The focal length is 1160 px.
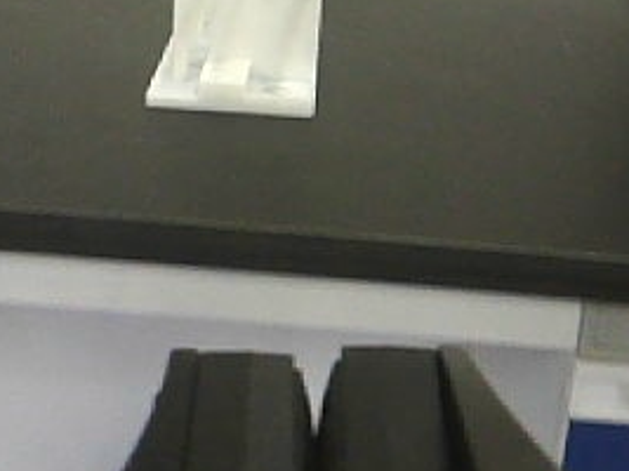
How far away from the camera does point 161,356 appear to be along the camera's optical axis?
1.045 meters

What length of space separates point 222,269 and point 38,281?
9.2 centimetres

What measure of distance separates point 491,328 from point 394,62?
0.839 ft

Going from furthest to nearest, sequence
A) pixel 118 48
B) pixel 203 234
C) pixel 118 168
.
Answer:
1. pixel 118 48
2. pixel 118 168
3. pixel 203 234

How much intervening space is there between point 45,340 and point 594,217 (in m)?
0.589

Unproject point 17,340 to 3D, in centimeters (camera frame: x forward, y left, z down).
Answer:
(103.7, 25.9, 9.1)

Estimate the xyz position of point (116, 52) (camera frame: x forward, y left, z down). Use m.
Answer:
(0.756, 0.130, -0.119)

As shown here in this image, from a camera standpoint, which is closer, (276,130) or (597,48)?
(276,130)

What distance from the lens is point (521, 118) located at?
2.310 ft

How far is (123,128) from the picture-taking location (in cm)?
64.9

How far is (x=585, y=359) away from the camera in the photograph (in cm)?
60.0

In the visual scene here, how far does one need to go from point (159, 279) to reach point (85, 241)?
0.040 metres

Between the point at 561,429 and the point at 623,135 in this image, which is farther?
the point at 623,135

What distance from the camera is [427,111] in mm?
702

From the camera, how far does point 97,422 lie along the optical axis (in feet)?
3.513

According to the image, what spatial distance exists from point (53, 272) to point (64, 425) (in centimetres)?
52.8

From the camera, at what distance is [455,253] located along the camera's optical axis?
557mm

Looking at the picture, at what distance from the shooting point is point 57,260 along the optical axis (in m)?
0.573

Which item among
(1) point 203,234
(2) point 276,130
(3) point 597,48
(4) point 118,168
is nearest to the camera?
(1) point 203,234

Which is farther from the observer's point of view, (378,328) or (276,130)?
(276,130)

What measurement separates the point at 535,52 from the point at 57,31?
332 millimetres

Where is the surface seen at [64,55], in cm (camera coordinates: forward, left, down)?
(74.6, 16.1, -11.6)

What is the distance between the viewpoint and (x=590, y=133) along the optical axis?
2.259 ft
